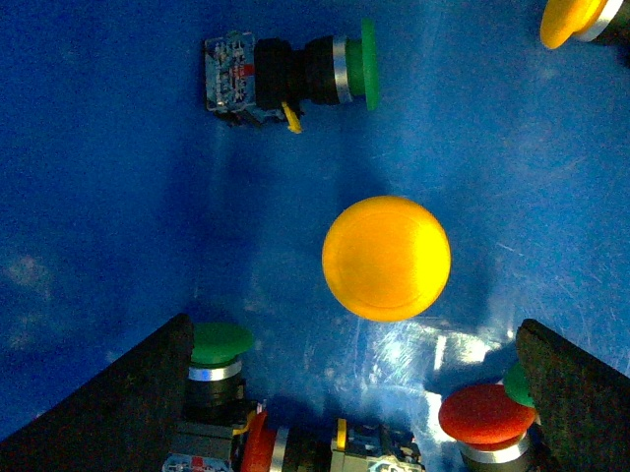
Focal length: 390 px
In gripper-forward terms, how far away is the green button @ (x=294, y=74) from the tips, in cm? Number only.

10.1

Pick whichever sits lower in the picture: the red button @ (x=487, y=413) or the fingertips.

The red button @ (x=487, y=413).

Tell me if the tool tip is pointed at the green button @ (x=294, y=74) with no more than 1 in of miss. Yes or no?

No.

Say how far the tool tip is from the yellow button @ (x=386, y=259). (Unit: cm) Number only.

2.3

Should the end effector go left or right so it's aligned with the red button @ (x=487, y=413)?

right

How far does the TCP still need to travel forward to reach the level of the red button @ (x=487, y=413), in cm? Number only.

2.7

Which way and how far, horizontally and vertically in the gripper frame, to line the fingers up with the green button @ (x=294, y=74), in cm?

left by 1.7; up by 4.8

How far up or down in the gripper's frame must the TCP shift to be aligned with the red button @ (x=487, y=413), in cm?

down by 7.3

